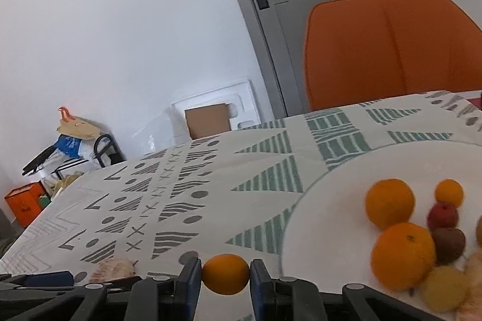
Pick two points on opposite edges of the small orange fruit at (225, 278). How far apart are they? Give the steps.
True size ~ 1.8 cm
Opposite edges: (225, 254), (225, 295)
Size in pixels = 295 - 254 = 41 px
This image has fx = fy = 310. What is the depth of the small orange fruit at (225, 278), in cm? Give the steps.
Distance from the camera = focal length * true size / size in pixels = 310 * 1.8 / 41 = 13.6 cm
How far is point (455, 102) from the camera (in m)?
0.32
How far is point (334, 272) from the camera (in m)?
0.18
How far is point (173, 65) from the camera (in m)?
1.58
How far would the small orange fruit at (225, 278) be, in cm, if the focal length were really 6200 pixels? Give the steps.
Distance from the camera = focal length * true size / size in pixels = 6200 * 1.8 / 41 = 272.2 cm
